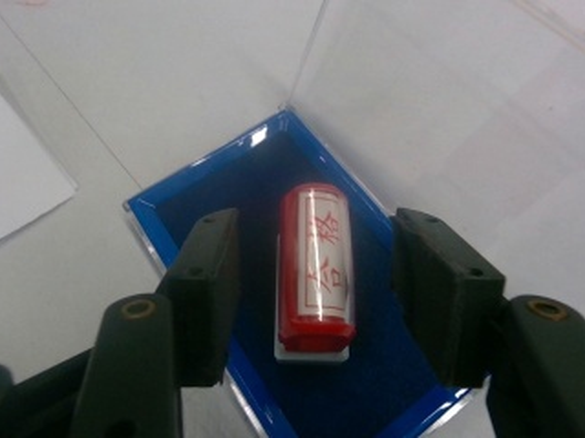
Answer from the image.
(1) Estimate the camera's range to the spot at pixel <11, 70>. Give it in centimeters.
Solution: 21.6 cm.
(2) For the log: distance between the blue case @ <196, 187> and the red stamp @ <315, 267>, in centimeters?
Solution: 7.1 cm.
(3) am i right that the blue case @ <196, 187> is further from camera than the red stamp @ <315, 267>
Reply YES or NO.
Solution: YES.
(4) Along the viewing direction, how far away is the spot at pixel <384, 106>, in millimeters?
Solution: 202 mm.
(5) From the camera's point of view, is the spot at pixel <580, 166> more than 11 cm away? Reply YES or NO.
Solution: YES.
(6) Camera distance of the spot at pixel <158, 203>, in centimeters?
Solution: 16.2 cm.
